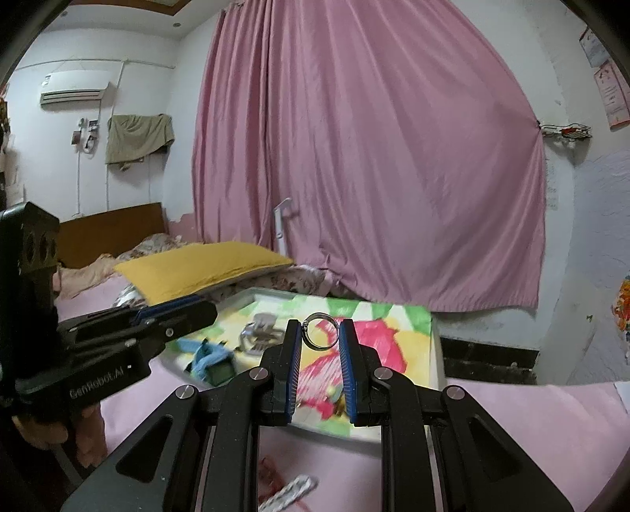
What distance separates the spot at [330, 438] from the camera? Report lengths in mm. 166 mm
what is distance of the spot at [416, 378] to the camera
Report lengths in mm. 255 mm
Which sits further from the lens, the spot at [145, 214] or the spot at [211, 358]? the spot at [145, 214]
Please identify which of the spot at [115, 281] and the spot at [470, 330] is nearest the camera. the spot at [470, 330]
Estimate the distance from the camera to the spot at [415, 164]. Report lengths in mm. 1028 mm
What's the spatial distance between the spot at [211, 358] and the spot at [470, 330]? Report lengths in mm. 1378 mm
